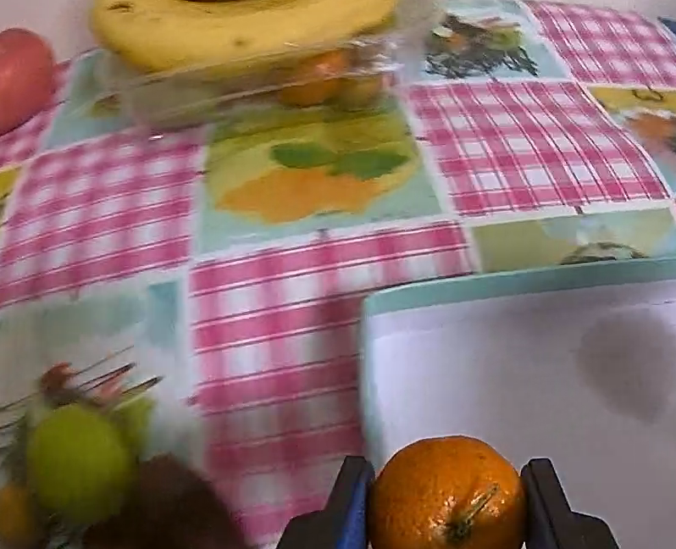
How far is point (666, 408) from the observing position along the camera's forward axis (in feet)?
0.581

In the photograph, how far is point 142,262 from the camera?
0.768ft

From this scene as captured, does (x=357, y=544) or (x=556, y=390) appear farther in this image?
(x=556, y=390)

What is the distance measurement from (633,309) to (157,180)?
24.5cm

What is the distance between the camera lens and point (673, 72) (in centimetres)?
32.6

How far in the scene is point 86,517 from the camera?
0.153 m

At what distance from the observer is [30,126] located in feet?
1.071

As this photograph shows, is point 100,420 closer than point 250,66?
Yes

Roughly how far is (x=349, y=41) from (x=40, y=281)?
19.6 cm

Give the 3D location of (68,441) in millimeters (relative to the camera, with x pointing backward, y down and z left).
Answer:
(-158, 54, 97)

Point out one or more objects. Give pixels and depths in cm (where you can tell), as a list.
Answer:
- checked tabletop (518, 145): 26.3 cm
- clear plastic box (263, 77)

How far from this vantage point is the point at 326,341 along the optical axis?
20.9cm

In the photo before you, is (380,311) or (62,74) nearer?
(380,311)

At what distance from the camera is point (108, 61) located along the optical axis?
251 mm

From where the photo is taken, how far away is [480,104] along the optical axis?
0.965 ft

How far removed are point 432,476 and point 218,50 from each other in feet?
0.733

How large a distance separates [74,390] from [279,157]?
0.500 ft

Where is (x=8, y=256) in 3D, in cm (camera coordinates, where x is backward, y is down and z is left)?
(-24.8, -1.5, 18.5)
